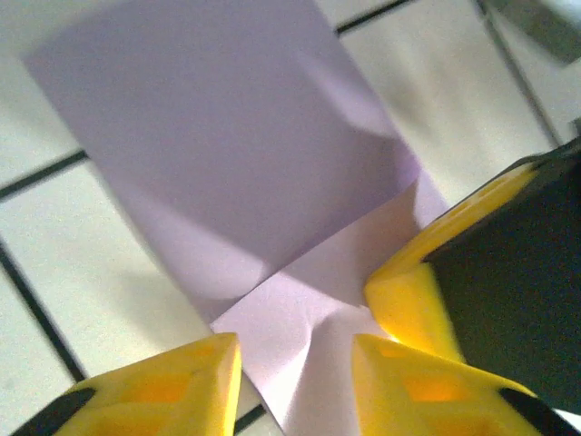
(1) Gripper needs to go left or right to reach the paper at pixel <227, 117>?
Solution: left
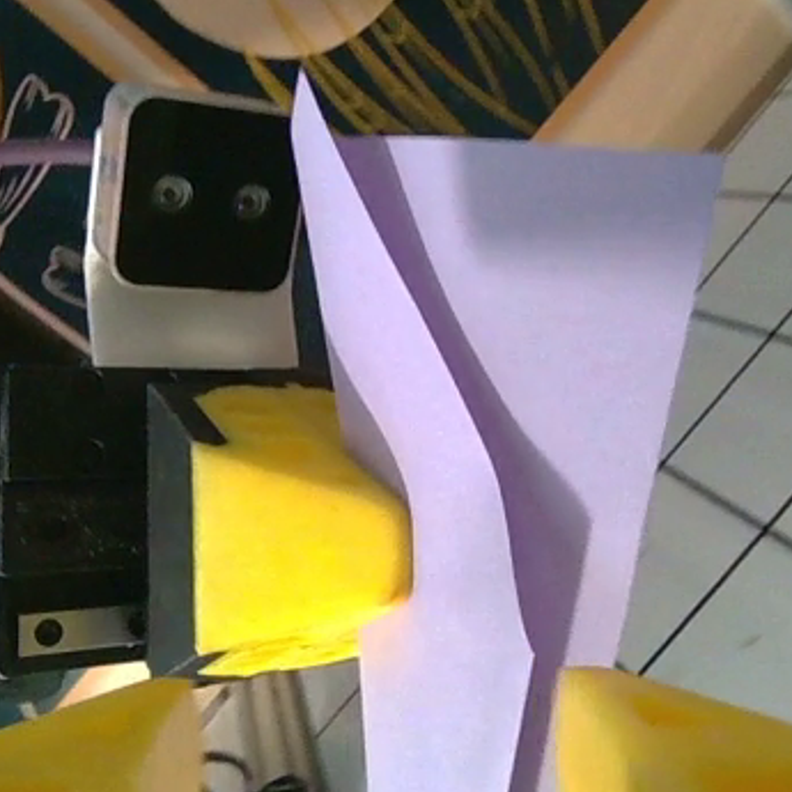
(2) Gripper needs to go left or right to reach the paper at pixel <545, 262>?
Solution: right
